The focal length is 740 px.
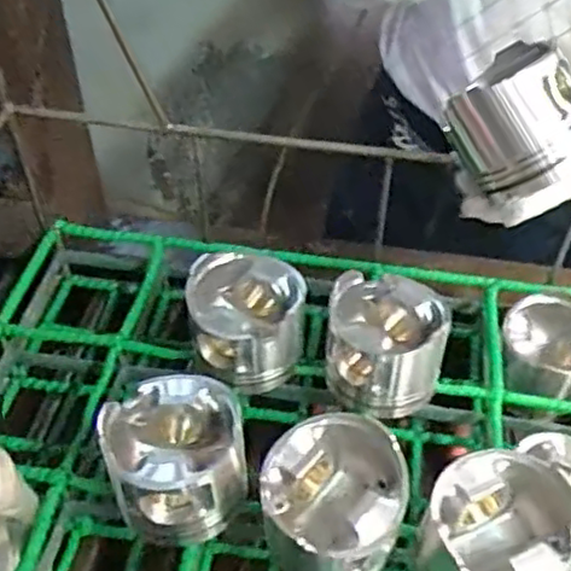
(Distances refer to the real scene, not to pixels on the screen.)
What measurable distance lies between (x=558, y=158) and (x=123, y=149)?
1.114 metres

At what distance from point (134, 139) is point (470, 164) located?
100.7 centimetres

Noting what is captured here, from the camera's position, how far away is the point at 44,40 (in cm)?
107.8

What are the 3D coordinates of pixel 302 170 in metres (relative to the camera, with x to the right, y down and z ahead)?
(0.025, -0.169, 1.079)

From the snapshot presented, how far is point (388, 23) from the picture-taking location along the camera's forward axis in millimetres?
935

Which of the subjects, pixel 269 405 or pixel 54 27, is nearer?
pixel 269 405

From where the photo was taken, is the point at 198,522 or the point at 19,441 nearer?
the point at 198,522

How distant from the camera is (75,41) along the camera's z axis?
3.548 ft

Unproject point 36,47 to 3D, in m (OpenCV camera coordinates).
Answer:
(-0.365, -0.349, 1.082)

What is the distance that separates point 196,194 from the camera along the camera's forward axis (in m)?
1.574

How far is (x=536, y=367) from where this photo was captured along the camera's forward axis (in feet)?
2.557

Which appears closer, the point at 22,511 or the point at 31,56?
the point at 22,511

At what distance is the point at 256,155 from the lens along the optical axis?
1469 mm

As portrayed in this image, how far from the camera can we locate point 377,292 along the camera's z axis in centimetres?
73.7

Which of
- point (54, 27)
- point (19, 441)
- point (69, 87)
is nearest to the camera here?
point (19, 441)

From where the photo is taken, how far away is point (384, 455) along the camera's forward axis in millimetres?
614

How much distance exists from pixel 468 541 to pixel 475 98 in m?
0.352

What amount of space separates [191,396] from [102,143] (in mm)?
987

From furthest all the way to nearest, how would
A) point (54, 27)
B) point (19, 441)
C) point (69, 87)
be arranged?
1. point (69, 87)
2. point (54, 27)
3. point (19, 441)

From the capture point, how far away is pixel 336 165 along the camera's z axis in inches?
41.68

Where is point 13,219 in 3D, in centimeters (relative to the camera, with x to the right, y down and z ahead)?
(-39.2, -9.7, 108.0)

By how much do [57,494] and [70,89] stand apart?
0.726 meters

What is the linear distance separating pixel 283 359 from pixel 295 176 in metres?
0.429
